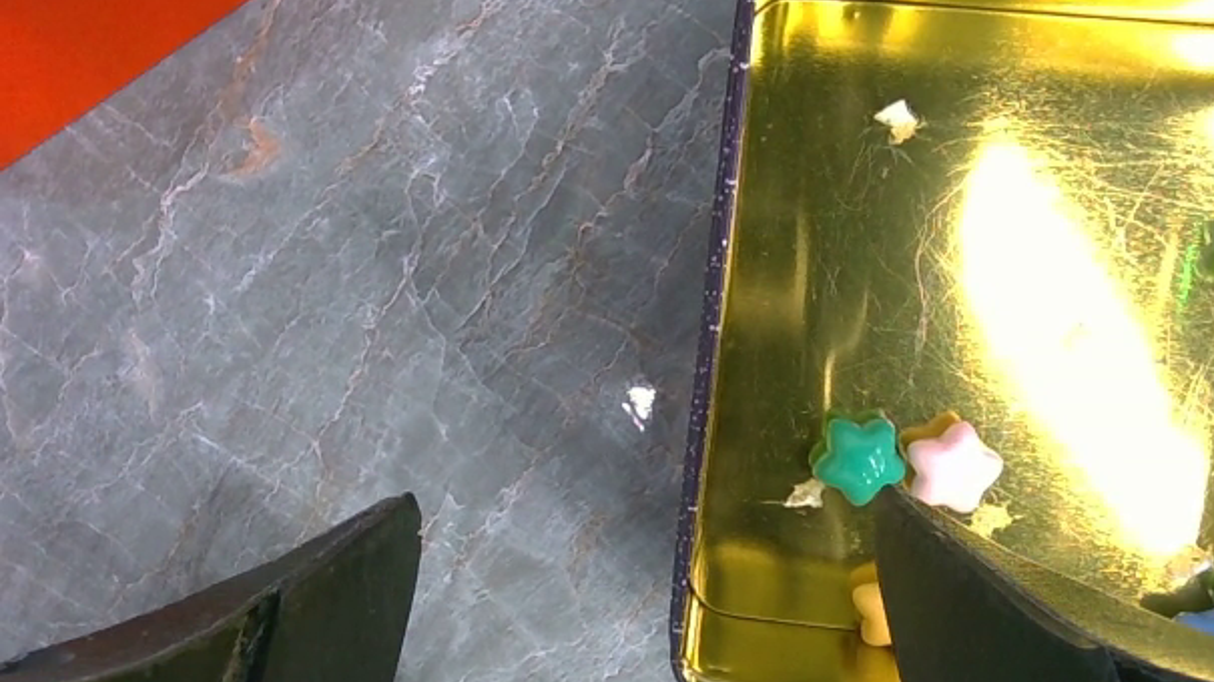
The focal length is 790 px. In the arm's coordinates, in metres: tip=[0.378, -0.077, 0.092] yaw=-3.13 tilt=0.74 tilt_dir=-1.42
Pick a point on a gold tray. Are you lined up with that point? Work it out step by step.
Gold tray: at (992, 265)
Going straight down, the gripper lands at: (684, 438)
Gap right in the image ≈ 0.083 m
Gap up in the image ≈ 0.048 m
Image right, in the arm's axes = (cos(yaw), sin(yaw)) = (cos(-3.13), sin(-3.13)) = (-1.000, -0.012)
Image up, in the arm's axes = (-sin(yaw), cos(yaw)) = (0.012, -1.000)
Move = gap right * image right + gap up * image up = 0.083 * (-1.000, -0.012) + 0.048 * (0.012, -1.000) = (-0.082, -0.049) m
New position = tip + move = (0.378, -0.077) + (-0.082, -0.049) = (0.296, -0.126) m
Length of the move = sqrt((-0.082)^2 + (-0.049)^2) = 0.096 m
Lined up (within 0.02 m)? 0.096 >= 0.02, so no
